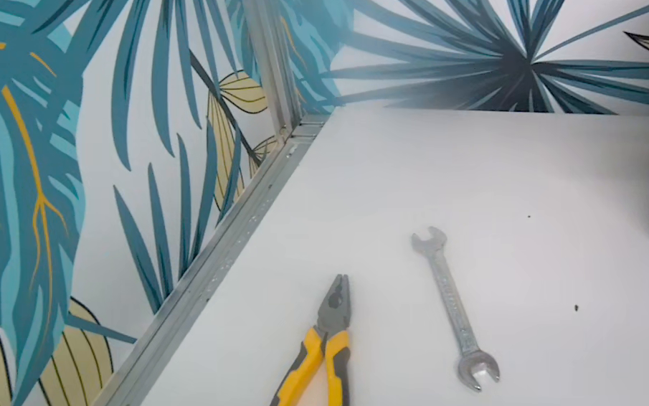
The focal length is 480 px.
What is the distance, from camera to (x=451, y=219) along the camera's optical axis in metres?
0.446

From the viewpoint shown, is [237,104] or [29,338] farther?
[237,104]

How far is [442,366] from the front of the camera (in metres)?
0.337

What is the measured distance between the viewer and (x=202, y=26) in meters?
0.517

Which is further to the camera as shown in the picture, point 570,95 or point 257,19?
point 257,19

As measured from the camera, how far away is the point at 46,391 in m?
0.382

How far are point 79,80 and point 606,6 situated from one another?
1.646 ft

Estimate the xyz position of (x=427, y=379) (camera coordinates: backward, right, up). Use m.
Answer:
(-0.333, 0.071, -0.112)

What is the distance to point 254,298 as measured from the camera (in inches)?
16.41

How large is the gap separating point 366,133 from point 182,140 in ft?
0.710

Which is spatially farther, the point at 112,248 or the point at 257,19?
the point at 257,19

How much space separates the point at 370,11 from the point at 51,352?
45.8cm

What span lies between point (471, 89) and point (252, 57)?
0.280m

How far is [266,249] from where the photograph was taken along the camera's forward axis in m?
0.459

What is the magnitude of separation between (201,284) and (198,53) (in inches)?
9.04

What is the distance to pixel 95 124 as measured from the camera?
1.307 feet

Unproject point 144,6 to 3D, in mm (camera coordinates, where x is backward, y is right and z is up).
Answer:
(-437, -165, 170)

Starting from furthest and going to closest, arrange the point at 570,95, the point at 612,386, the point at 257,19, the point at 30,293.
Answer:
the point at 257,19
the point at 570,95
the point at 30,293
the point at 612,386

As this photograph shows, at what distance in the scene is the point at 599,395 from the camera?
0.305m

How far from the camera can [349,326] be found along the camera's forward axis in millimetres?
377

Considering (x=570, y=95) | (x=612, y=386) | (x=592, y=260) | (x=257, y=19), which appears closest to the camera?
(x=612, y=386)

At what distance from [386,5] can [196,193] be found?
29.9cm

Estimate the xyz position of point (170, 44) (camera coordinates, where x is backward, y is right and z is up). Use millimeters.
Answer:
(-471, -152, 148)
